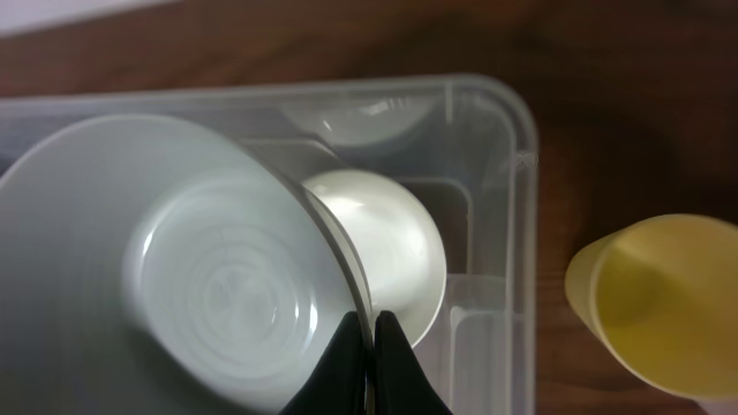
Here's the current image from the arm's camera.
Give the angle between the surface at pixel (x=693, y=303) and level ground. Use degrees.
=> 89 deg
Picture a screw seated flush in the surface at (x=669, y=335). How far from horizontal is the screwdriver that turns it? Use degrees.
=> 2 deg
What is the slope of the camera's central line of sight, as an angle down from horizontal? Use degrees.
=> 76 deg
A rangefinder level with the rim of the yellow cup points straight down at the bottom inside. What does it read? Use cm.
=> 7.3 cm
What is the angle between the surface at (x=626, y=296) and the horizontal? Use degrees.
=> 13 deg
